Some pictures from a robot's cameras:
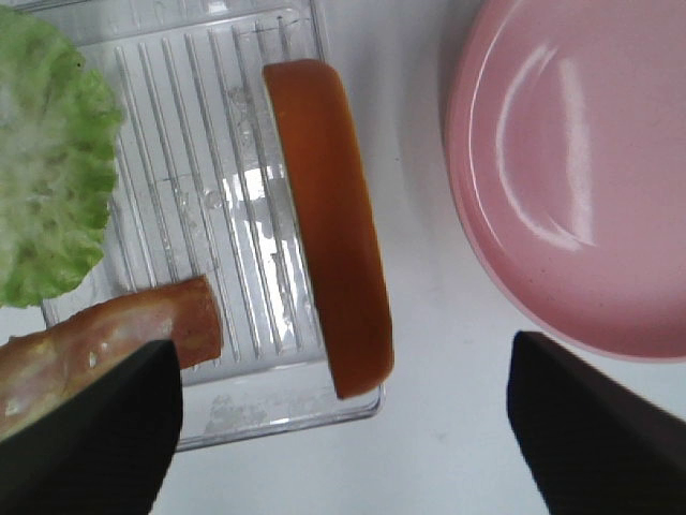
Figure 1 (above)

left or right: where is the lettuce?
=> left
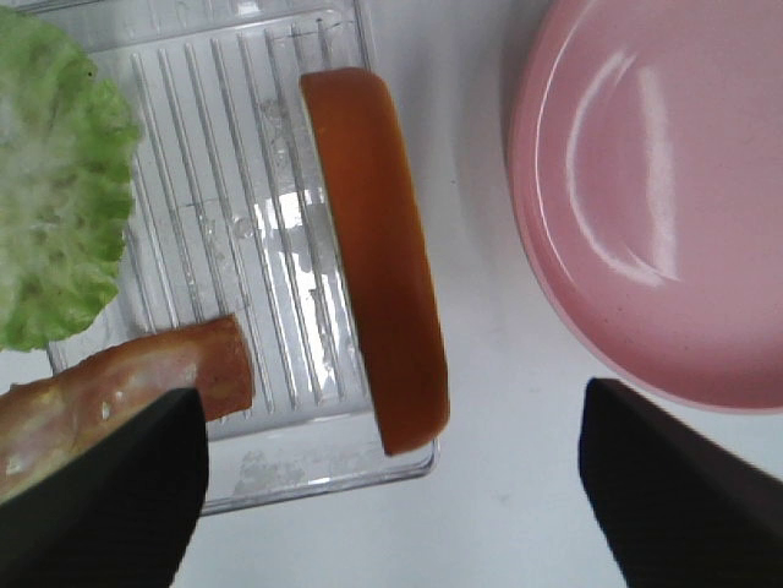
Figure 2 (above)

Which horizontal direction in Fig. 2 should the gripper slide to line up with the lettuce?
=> left
